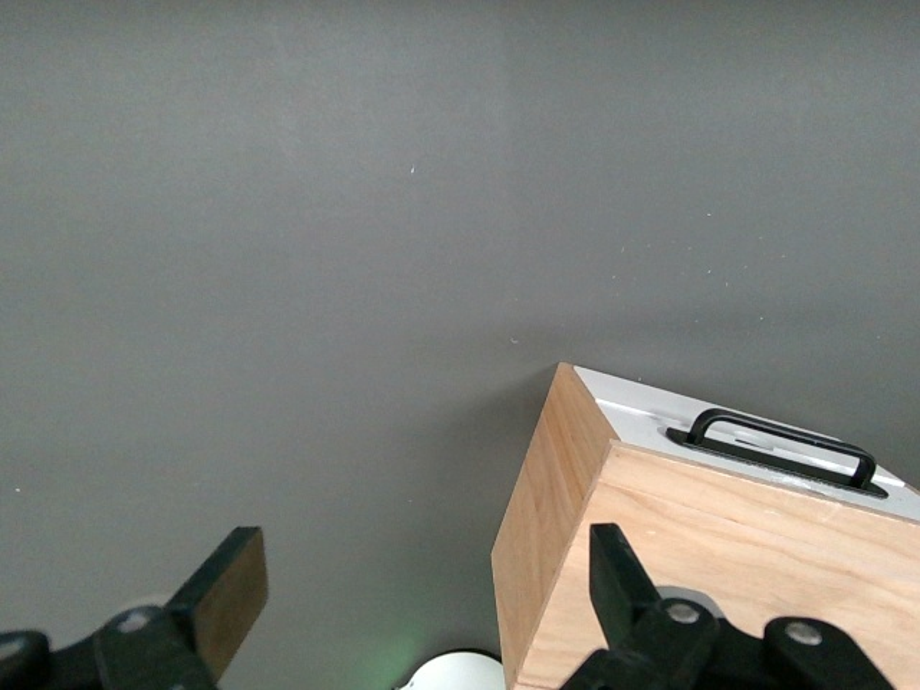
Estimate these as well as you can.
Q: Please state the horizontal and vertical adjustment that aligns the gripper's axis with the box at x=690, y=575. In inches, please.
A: Right: 7.3 inches; down: 5.4 inches
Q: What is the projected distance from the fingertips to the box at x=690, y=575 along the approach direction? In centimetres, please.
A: About 25.7 centimetres
